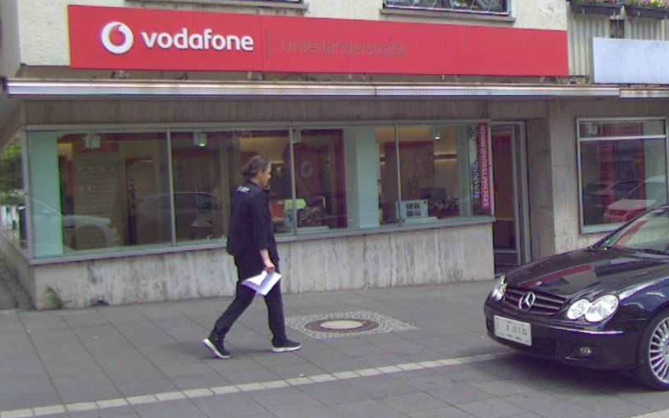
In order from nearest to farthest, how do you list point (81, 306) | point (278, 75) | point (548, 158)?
1. point (81, 306)
2. point (278, 75)
3. point (548, 158)

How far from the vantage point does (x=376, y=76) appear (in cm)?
1130

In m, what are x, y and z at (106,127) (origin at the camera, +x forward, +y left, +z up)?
(10.14, 2.78, 0.97)

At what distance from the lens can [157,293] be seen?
10.2 m

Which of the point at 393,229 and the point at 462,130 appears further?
the point at 462,130

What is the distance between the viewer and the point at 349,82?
32.6 ft

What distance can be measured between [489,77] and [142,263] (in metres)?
5.54

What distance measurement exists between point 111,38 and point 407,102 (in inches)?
170

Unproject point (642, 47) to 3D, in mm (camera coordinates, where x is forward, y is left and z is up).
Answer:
(12788, -5118, 2578)

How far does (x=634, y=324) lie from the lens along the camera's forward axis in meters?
5.90

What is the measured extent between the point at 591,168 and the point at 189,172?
25.2 ft

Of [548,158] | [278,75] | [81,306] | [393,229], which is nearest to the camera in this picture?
[81,306]

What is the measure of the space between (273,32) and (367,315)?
3.43 metres

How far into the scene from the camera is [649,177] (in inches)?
548

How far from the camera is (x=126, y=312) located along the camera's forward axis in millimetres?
8993

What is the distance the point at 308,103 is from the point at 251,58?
1553 millimetres

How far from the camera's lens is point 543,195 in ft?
41.7

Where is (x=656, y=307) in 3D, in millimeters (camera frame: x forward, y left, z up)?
(6029, -2495, -740)

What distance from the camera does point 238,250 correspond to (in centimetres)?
702

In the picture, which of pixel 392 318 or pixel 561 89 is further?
pixel 561 89

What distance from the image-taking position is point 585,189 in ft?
49.6

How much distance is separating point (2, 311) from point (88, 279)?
3.36 ft

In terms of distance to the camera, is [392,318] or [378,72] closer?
[392,318]
